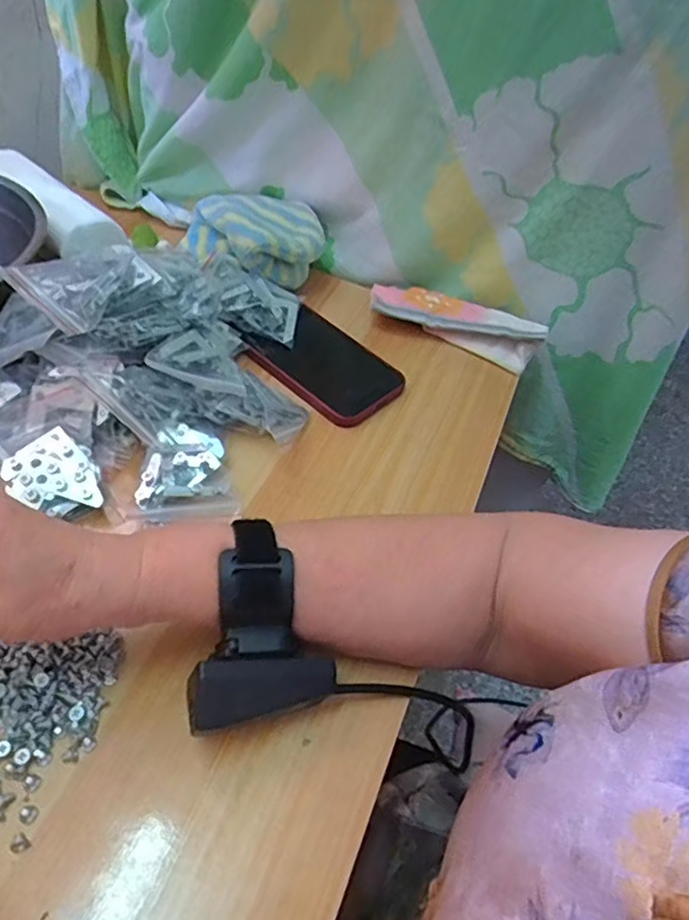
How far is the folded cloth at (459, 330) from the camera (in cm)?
53.2
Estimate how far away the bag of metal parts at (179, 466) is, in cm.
40.2
